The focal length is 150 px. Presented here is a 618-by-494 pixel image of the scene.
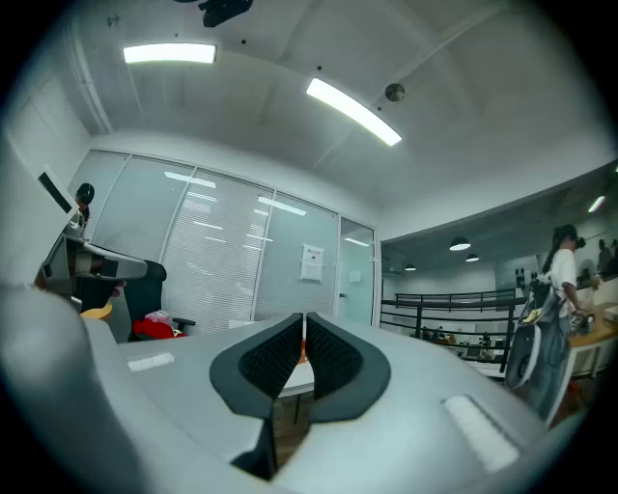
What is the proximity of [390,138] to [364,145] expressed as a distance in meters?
0.92

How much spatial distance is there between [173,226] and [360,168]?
3.08m

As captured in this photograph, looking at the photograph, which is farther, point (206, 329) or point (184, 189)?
point (184, 189)

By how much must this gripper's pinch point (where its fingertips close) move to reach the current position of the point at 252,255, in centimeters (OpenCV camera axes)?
(-61.1, 6.9, 148.0)

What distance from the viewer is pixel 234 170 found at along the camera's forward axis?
1.66 m

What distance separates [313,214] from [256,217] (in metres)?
0.79

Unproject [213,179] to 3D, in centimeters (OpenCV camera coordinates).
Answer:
(-114.7, -79.2, 153.2)

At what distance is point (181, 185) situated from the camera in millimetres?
1336

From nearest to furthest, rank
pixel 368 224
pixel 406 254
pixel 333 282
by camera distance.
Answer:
pixel 333 282 → pixel 368 224 → pixel 406 254

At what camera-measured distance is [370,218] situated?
2.58 metres

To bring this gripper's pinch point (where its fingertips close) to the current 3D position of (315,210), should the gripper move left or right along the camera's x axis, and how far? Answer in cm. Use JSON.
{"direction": "right", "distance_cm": 12.0}

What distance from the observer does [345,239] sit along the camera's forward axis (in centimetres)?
225.8

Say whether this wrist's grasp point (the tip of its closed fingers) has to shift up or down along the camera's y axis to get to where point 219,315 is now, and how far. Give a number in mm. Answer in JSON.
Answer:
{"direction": "down", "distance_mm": 683}

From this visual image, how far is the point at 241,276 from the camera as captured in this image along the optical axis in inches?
58.63

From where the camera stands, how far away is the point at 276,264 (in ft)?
5.54

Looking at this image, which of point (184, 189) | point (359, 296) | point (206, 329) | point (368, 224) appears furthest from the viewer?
point (368, 224)

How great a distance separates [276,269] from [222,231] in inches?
29.73

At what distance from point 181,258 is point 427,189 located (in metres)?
3.42

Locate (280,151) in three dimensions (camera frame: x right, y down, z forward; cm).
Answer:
(-41.3, -142.3, 201.2)

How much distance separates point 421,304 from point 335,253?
5.052 feet

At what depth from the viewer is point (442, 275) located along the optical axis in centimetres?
357.5

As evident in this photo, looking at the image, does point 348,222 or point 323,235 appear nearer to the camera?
point 323,235

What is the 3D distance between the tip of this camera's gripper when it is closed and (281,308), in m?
1.68

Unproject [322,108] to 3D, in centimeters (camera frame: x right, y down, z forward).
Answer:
(20.4, -190.3, 160.2)

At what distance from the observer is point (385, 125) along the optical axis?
115.4 cm

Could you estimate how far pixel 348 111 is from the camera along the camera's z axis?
1.11 meters
